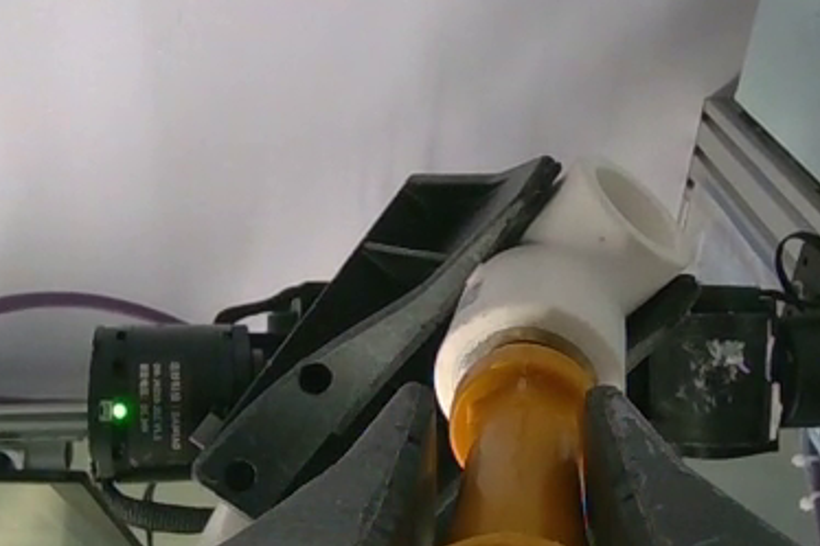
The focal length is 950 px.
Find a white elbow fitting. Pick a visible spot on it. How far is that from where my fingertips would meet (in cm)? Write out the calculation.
Where the fingertips would meet: at (511, 402), depth: about 14.9 cm
White elbow fitting: at (557, 292), depth: about 18.2 cm
Forward = object depth - fingertip depth = 18.2 - 14.9 = 3.3 cm
Right of the fingertips: about 0.9 cm
Down from the fingertips: about -1.7 cm
Distance = sqrt(forward^2 + right^2 + down^2) = sqrt(3.3^2 + 0.9^2 + (-1.7)^2) = 3.8 cm
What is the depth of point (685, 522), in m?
0.089
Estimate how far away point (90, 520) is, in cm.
78.3
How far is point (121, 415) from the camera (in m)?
0.311
